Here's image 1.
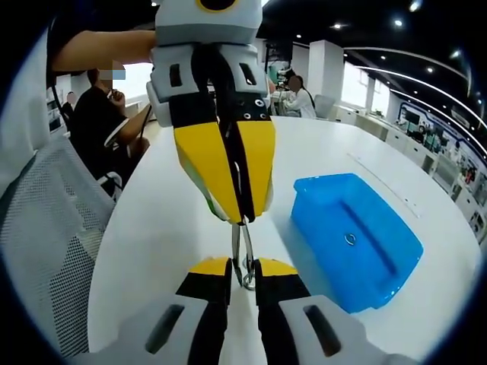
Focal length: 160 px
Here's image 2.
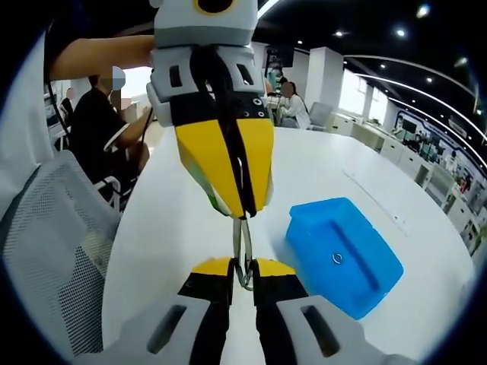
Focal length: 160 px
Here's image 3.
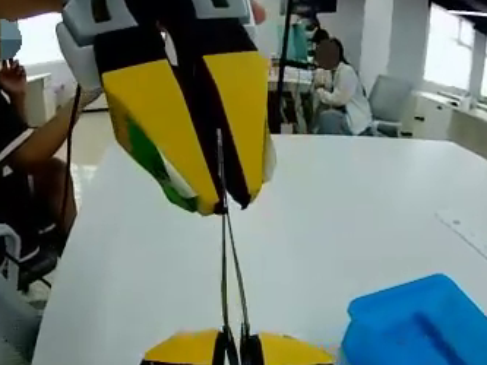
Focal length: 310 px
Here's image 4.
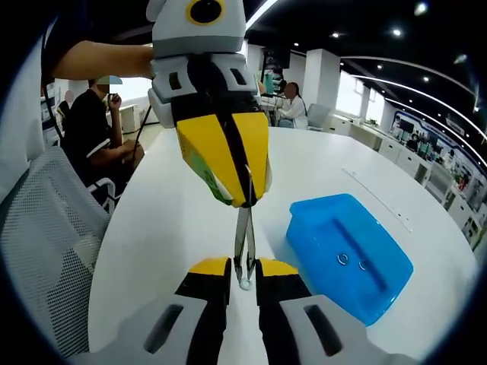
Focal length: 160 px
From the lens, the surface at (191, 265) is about 16.0 cm away.
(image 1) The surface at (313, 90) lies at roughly 352.1 cm from the camera.
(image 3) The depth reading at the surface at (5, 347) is 18.7 cm.
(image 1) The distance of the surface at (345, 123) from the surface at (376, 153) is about 294.5 cm.
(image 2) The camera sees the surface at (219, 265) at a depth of 8.8 cm.
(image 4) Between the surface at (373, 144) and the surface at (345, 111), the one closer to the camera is the surface at (373, 144).
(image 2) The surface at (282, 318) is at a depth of 4.4 cm.
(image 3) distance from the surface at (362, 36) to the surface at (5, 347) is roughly 527.4 cm
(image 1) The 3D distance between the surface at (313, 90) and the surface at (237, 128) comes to 469.3 cm.
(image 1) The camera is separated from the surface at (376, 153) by 46.5 cm.
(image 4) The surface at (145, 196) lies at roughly 24.9 cm from the camera.
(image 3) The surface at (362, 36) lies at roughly 432.4 cm from the camera.
